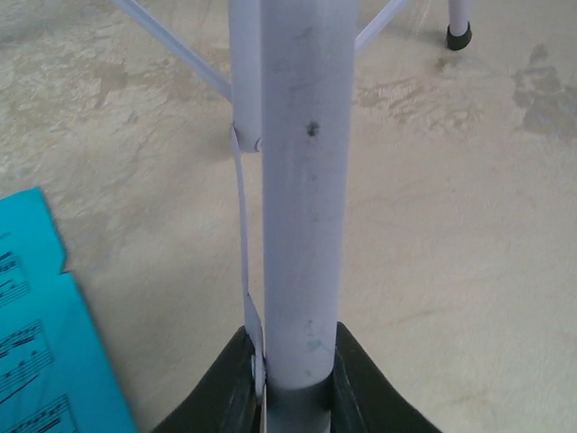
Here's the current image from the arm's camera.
**Guess how far the point at (348, 353) is from the lens. I need it in centimetres.**
The camera is 7.0 centimetres from the point at (348, 353).

**Of the two, the point at (460, 43) and the point at (375, 287), which one is farther back?**
The point at (460, 43) is the more distant one.

**Checking: how far is the point at (460, 43) from the point at (375, 287) in centimetres?**
Around 23.7 centimetres.

